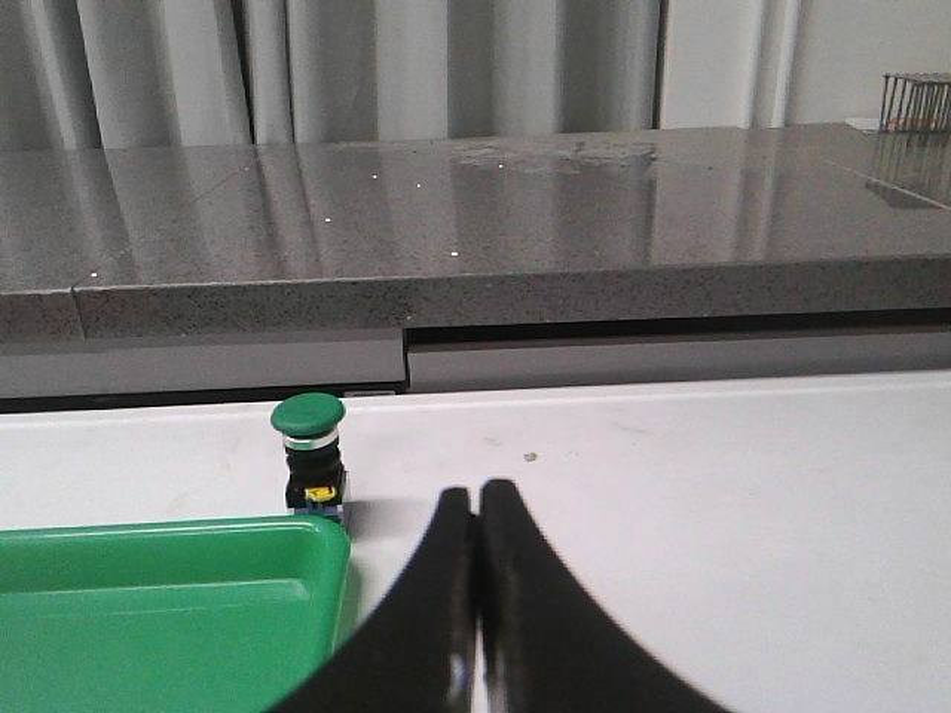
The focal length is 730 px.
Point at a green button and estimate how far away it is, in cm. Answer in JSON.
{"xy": [305, 415], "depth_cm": 38.4}
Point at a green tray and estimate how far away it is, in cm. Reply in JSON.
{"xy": [210, 615], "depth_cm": 36.1}
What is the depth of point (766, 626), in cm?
34.5
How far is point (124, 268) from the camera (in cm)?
55.1
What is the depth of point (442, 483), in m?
0.46
